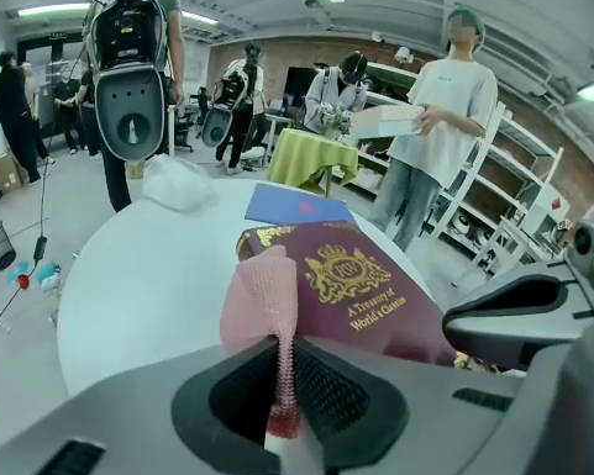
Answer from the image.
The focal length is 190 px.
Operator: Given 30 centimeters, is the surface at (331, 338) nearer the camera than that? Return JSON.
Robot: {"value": true}
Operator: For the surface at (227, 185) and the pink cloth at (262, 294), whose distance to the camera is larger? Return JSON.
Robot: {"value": "surface at (227, 185)"}
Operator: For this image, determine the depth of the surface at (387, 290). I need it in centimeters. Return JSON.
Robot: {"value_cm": 17.0}
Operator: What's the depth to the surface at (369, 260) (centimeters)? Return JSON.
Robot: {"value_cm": 20.0}
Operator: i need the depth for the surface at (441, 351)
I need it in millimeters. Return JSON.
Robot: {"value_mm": 127}
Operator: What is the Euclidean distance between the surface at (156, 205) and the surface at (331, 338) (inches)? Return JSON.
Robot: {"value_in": 12.0}
